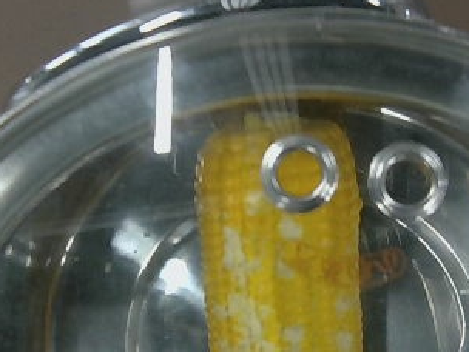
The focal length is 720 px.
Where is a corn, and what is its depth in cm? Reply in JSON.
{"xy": [281, 270], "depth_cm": 20.7}
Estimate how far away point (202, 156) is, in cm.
21.9
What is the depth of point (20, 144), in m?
0.169
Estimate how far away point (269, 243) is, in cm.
20.5
